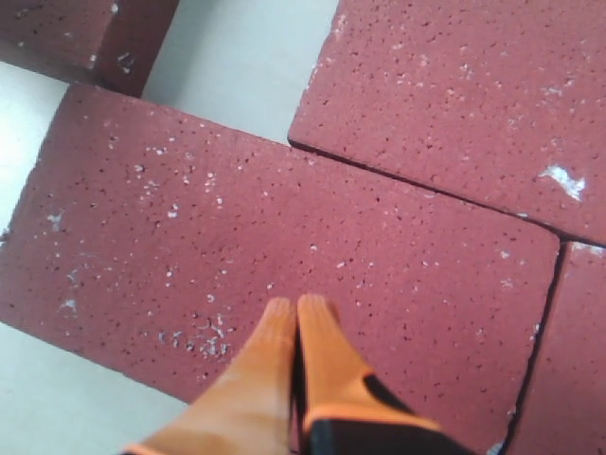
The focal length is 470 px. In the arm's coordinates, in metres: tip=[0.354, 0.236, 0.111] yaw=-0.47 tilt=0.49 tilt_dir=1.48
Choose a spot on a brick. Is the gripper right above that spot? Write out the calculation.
Brick: pixel (476, 103)
Spot straight below the gripper: (331, 303)
Error right in the picture ≈ 0.060 m
Error up in the picture ≈ 0.087 m
Picture right, in the arm's axes = (cos(yaw), sin(yaw)) = (cos(-0.47), sin(-0.47)) = (0.892, -0.453)
Picture up, in the arm's axes = (-sin(yaw), cos(yaw)) = (0.453, 0.892)
Move = error right * picture right + error up * picture up = 0.060 * (0.892, -0.453) + 0.087 * (0.453, 0.892) = (0.093, 0.050) m
Target = tip + move = (0.354, 0.236) + (0.093, 0.050) = (0.447, 0.286) m
Length of the move = sqrt(0.093^2 + 0.050^2) = 0.106 m
Lined up (within 0.02 m)? 0.106 >= 0.02, so no
